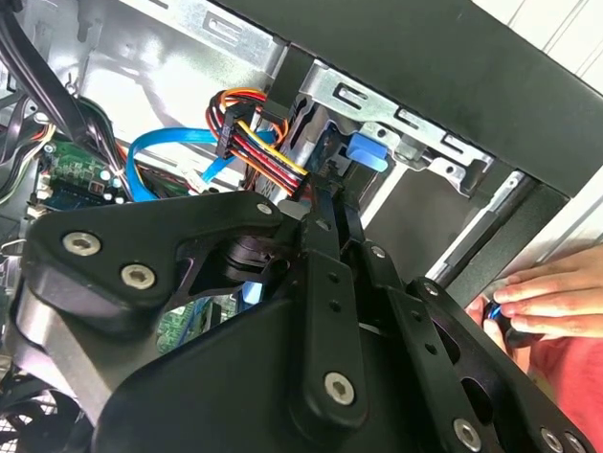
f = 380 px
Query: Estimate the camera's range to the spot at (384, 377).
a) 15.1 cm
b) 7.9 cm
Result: b)
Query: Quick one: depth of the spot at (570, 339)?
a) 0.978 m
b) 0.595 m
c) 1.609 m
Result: b)
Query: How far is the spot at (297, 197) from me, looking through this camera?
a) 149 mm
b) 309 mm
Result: a)
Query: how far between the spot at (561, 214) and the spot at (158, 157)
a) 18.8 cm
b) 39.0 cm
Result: b)
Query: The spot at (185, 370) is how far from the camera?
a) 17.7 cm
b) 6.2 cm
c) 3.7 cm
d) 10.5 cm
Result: b)
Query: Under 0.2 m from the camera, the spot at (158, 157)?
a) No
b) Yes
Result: a)
